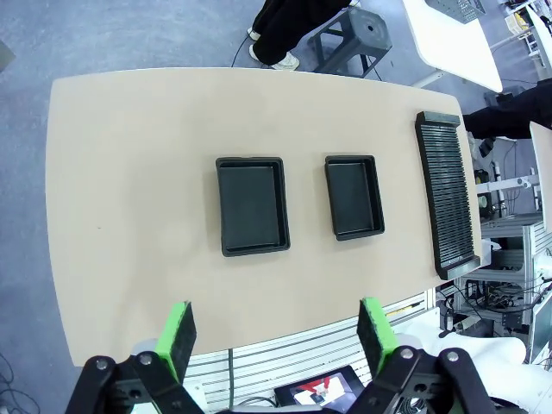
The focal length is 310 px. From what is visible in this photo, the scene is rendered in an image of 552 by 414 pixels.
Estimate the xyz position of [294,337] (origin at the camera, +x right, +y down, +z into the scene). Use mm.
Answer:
(51, 343, 793)

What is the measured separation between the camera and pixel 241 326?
60.7 centimetres

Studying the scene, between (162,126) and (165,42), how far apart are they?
3.861 feet

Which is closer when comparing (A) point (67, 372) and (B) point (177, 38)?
(A) point (67, 372)

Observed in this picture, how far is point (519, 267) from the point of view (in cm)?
159.5

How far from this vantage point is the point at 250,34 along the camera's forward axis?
1.56 metres

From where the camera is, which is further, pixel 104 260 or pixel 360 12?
pixel 360 12

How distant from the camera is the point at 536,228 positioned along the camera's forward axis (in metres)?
1.34

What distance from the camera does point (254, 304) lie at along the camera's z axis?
621 millimetres

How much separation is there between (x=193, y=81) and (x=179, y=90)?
0.04m

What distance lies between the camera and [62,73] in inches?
47.73

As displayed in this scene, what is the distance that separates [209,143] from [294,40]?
1.08m

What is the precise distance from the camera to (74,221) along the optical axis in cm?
50.8

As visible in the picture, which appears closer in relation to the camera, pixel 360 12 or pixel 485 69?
pixel 485 69

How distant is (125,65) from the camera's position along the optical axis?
134.2 cm

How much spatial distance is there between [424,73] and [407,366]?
2.60 m

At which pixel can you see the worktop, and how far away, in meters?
(130, 216), 0.548 meters

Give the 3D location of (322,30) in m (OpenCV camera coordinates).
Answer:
(0.279, -1.086, 1.638)
